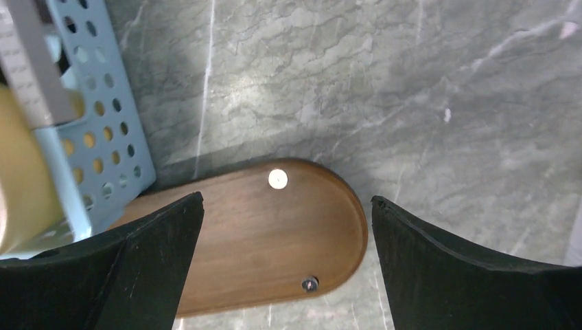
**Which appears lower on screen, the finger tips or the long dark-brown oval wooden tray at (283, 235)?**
the long dark-brown oval wooden tray at (283, 235)

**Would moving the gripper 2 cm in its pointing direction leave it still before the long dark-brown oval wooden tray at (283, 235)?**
no

